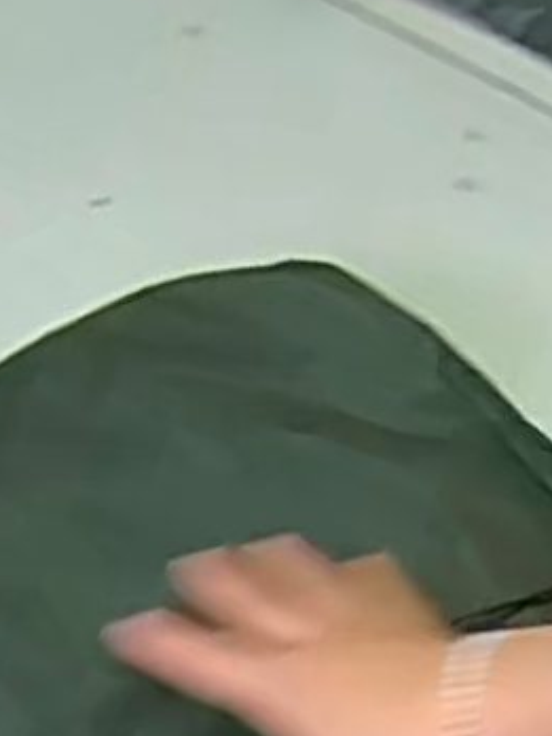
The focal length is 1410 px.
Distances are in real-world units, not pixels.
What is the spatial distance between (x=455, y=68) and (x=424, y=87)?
2.8cm

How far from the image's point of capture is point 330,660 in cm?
48.5

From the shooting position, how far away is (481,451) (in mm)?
620

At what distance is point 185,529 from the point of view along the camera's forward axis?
58.1cm

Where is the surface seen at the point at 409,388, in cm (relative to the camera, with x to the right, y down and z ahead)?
(6.0, 0.9, 63.5)

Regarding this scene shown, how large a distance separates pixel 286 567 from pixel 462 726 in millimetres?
141

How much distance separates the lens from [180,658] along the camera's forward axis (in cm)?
50.6

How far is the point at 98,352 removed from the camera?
24.21 inches

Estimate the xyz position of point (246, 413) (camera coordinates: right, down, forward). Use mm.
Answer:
(-13, 20, 613)

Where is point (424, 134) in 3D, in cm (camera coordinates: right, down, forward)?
(9.0, -14.0, 86.9)

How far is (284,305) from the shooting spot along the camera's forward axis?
2.160ft

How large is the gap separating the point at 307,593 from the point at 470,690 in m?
0.115

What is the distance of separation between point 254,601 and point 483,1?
0.547m

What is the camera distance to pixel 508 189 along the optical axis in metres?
0.825

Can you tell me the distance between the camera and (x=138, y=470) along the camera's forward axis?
59.0 cm

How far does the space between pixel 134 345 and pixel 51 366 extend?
0.131ft

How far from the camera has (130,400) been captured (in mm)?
603
